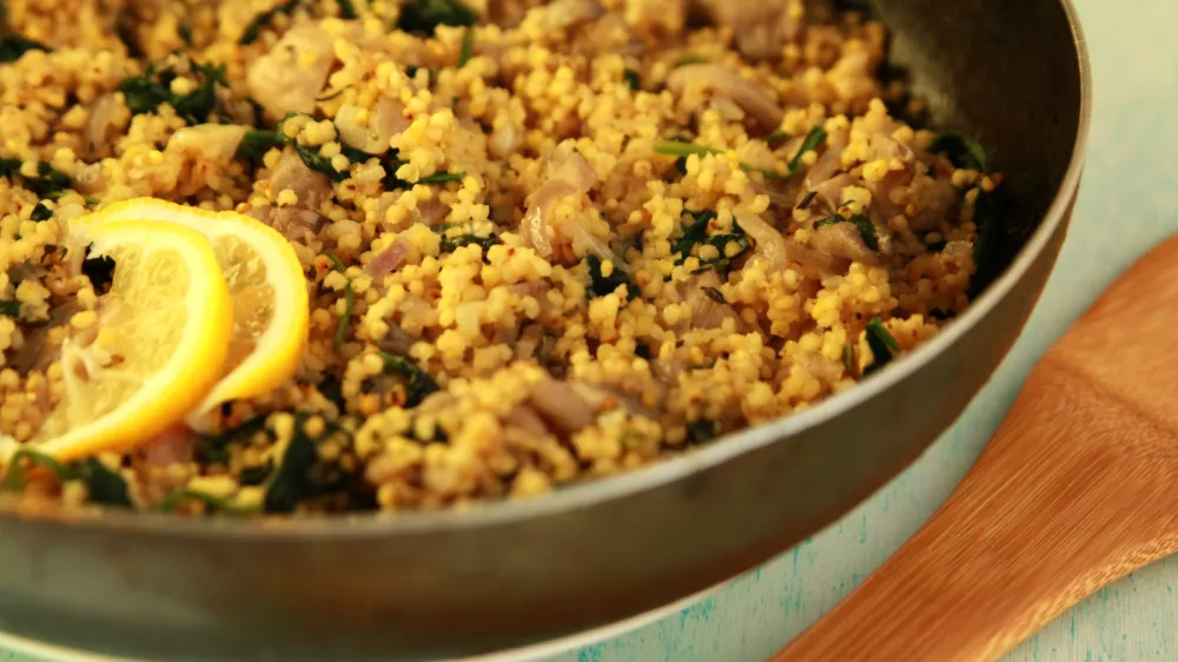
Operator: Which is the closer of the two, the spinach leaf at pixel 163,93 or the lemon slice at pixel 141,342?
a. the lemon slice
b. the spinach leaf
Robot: a
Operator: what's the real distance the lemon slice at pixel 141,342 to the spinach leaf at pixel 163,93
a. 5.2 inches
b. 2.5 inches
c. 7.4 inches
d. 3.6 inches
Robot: d
